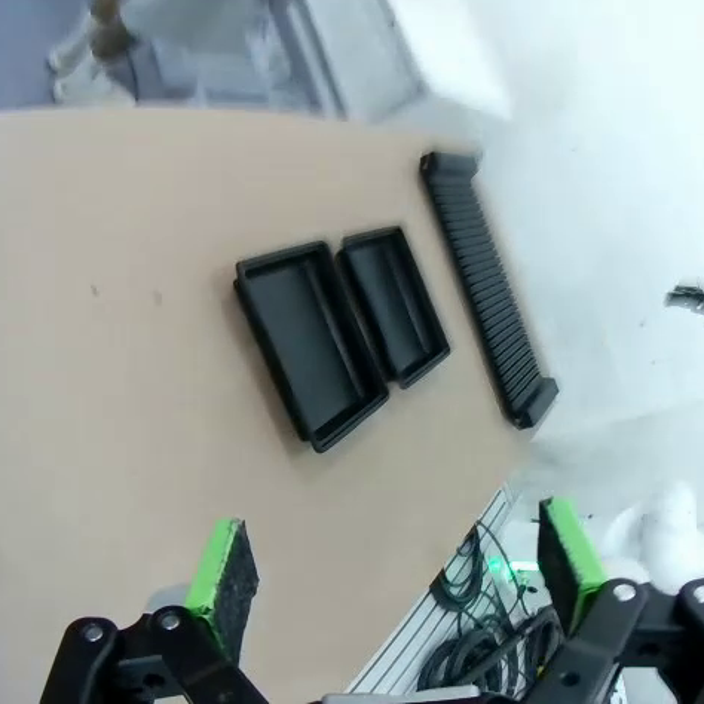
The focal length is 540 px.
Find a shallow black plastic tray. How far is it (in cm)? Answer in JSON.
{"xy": [320, 363], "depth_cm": 55.6}
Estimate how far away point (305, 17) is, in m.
2.190
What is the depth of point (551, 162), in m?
1.895
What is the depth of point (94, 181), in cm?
37.7
